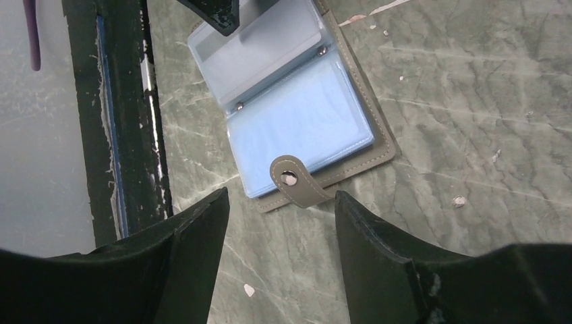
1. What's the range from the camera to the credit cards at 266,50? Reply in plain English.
The depth at the credit cards at 266,50 is 19.2 cm.
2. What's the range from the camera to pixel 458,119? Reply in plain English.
The depth at pixel 458,119 is 15.6 cm.
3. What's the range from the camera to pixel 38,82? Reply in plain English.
The depth at pixel 38,82 is 36.5 cm.
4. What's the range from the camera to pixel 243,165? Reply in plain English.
The depth at pixel 243,165 is 20.5 cm.
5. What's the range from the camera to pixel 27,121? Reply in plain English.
The depth at pixel 27,121 is 38.2 cm.
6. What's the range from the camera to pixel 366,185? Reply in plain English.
The depth at pixel 366,185 is 18.0 cm.
